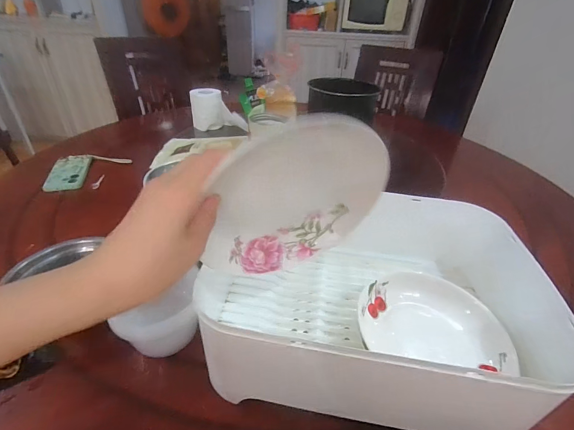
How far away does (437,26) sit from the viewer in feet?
6.949

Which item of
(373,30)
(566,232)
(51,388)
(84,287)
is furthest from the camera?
(373,30)

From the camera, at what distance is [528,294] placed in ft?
1.246

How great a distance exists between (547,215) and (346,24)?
207.6 cm

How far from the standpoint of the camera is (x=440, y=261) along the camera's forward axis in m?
0.538

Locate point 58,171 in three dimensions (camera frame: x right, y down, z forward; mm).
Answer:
(-553, -105, 763)

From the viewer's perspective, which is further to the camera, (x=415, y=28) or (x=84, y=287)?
(x=415, y=28)

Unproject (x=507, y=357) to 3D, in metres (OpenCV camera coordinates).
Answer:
(0.254, 0.164, 0.363)

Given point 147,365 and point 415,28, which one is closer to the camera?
point 147,365

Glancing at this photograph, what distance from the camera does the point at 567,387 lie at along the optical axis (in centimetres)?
26.6

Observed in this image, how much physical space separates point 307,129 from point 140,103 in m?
1.334

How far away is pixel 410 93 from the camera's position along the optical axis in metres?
1.379

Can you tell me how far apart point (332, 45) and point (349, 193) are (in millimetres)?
2337

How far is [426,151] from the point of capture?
1.293m

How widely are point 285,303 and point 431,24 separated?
7.884 feet

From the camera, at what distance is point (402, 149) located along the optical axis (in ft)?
4.496

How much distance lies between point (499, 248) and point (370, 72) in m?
1.233

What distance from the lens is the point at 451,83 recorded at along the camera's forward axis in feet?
7.034

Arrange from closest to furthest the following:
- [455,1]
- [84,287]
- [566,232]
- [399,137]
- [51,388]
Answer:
[84,287] → [51,388] → [566,232] → [399,137] → [455,1]

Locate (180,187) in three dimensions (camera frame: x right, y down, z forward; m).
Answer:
(-0.076, -0.020, 0.225)

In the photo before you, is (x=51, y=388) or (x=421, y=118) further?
(x=421, y=118)

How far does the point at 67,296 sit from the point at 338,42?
2550 mm

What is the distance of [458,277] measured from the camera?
517mm
